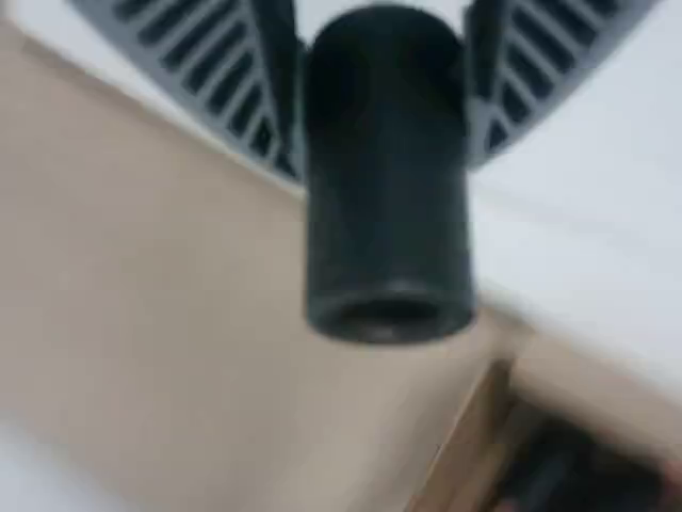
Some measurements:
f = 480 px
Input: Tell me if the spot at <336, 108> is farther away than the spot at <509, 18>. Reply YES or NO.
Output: YES
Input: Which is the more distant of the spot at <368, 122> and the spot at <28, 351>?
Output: The spot at <28, 351>
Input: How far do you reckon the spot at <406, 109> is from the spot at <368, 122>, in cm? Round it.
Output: 1 centimetre
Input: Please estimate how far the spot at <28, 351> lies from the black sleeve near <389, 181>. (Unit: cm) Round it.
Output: 27 centimetres
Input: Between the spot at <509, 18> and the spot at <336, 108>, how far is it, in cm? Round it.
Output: 4 centimetres
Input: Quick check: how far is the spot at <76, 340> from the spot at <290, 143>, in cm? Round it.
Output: 23 centimetres
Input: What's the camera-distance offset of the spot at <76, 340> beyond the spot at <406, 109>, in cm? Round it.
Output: 18 centimetres
